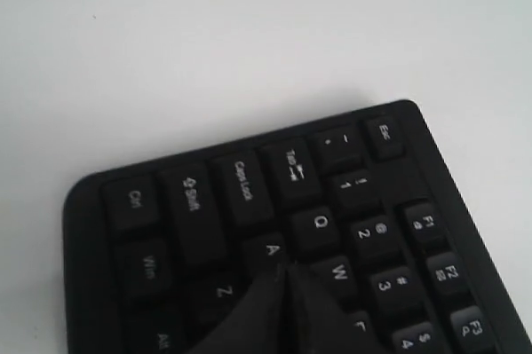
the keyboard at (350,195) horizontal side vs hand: right
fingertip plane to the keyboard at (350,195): 0.05 m
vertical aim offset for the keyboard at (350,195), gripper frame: 0.02 m up
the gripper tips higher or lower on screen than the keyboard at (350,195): lower
